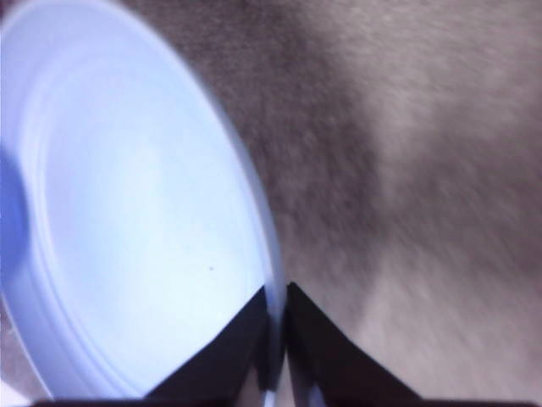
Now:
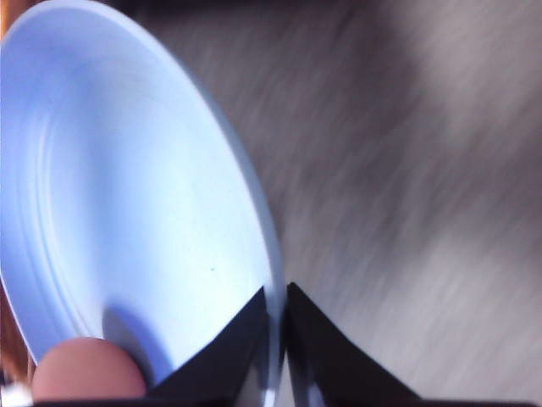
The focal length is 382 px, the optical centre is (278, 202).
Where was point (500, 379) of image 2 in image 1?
[471, 360]
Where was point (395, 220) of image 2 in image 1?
[368, 185]
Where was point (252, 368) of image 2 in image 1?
on the gripper
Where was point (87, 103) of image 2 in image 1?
out of view
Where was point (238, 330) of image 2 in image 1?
on the gripper
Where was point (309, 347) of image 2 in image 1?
on the gripper
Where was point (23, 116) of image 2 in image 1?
out of view
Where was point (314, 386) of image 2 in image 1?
on the gripper
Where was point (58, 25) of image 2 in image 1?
out of view
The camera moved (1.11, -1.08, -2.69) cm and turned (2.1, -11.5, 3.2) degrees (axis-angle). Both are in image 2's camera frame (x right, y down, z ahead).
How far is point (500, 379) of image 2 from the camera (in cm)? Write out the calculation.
Same point in image 1: (471, 360)
Lens distortion: small
Without the rotation = (471, 360) rotated by (-2.1, 11.5, -3.2) degrees = (595, 385)
Shift in x = 595 - 500 = 95 px
Pixels from centre = 595 - 278 = 317 px
Depth = (focal length · move right - pixels from centre · move ahead) / shift = (382 · 1.11 - 317 · (-2.69)) / 95 = (424.02 - (-852.73)) / 95 = 1276.75 / 95 = 13.4 cm
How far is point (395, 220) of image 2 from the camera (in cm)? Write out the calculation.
Same point in image 1: (368, 185)
Lens distortion: small
Without the rotation = (368, 185) rotated by (-2.1, 11.5, -3.2) degrees = (453, 191)
Shift in x = 453 - 395 = 58 px
Pixels from centre = 453 - 278 = 175 px
Depth = (focal length · move right - pixels from centre · move ahead) / shift = (382 · 1.11 - 175 · (-2.69)) / 58 = (424.02 - (-470.75)) / 58 = 894.77 / 58 = 15.4 cm
